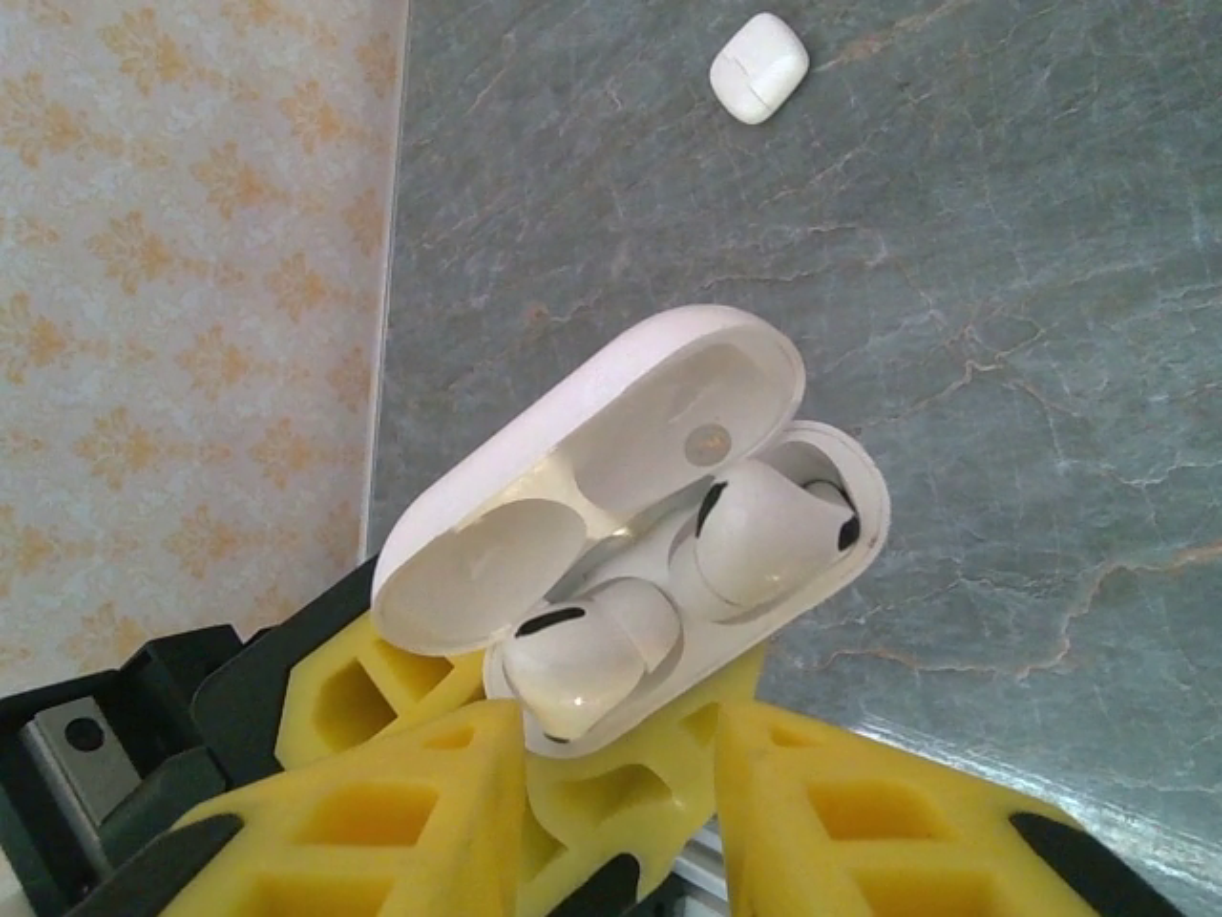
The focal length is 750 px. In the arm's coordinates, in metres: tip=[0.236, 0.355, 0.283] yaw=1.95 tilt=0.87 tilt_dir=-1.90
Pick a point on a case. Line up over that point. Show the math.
Case: at (629, 411)
Spot straight below the gripper: (633, 729)
Gap right in the image ~ 0.009 m
Gap up in the image ~ 0.038 m
Image right, in the arm's axes = (cos(yaw), sin(yaw)) = (cos(1.95), sin(1.95)) = (-0.370, 0.929)
Image up, in the arm's axes = (-sin(yaw), cos(yaw)) = (-0.929, -0.370)
Move = gap right * image right + gap up * image up = 0.009 * (-0.370, 0.929) + 0.038 * (-0.929, -0.370) = (-0.039, -0.006) m
New position = tip + move = (0.236, 0.355) + (-0.039, -0.006) = (0.197, 0.349) m
Distance to move = sqrt((-0.039)**2 + (-0.006)**2) = 0.039 m
Lined up already (within 0.02 m)? 0.039 >= 0.02, so no
